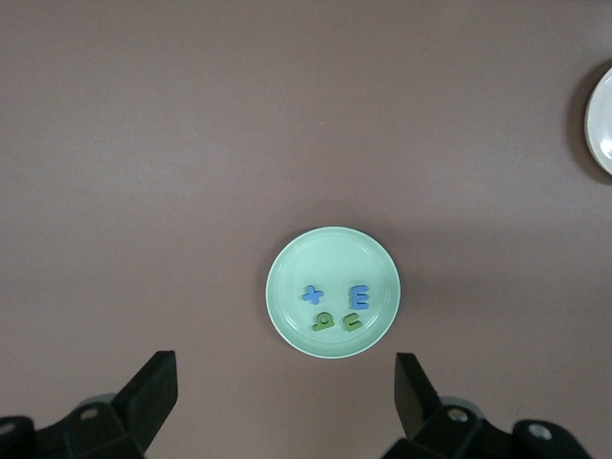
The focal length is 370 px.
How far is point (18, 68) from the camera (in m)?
0.515
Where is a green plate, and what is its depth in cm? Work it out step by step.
Location: (332, 289)
Opposite edges: (266, 292), (399, 292)
Size in the image = 399 − 266 = 133 px
Physical size ≈ 19.9 cm
Distance = focal length × physical size ÷ size in the image = 370 × 19.9 ÷ 133 = 55.4 cm
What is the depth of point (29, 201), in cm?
53.4
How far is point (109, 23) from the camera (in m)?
0.516
